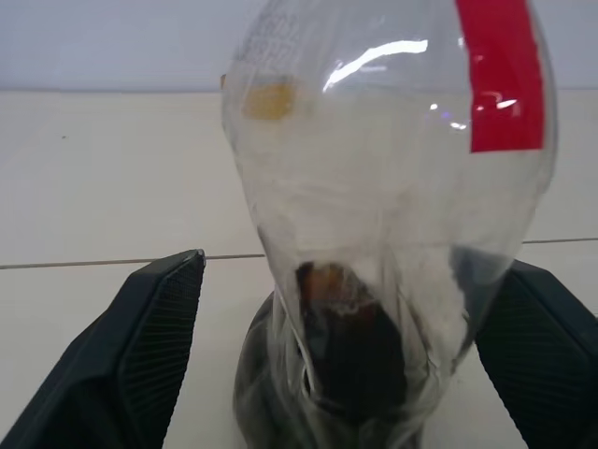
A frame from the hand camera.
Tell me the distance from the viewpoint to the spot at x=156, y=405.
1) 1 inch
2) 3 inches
2
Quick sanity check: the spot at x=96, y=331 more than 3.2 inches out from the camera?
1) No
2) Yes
1
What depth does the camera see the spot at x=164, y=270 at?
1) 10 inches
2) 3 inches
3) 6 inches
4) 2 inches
2
